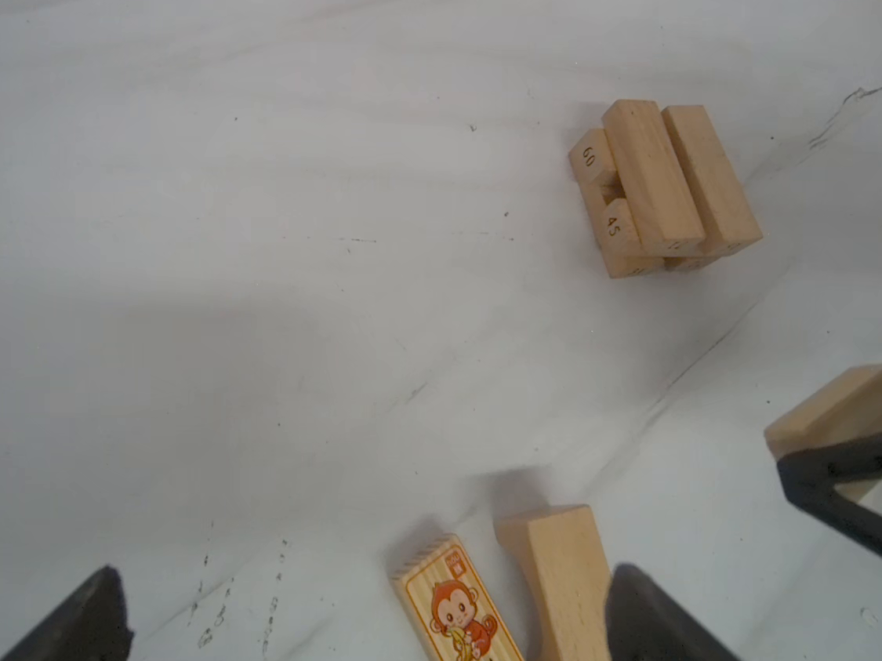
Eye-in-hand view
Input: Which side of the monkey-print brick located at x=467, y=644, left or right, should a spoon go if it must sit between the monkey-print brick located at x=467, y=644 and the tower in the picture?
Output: Right.
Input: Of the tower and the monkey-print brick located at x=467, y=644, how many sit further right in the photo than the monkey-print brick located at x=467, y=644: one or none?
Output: One.
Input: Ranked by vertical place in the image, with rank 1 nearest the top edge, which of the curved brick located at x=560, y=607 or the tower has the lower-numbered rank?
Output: The tower.
